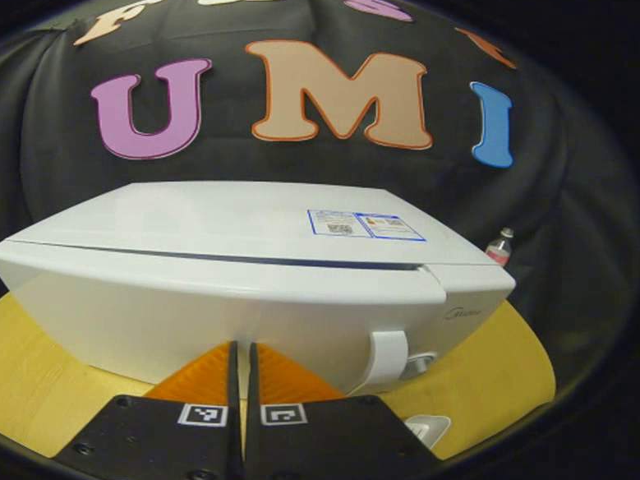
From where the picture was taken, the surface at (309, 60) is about 384 millimeters away.
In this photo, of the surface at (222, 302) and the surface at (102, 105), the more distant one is the surface at (102, 105).
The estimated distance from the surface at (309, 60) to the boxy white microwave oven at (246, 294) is 491 millimeters.
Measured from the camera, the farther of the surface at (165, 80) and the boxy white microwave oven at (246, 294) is the surface at (165, 80).
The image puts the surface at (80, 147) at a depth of 398 millimeters.
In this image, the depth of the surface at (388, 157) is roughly 493 millimeters.
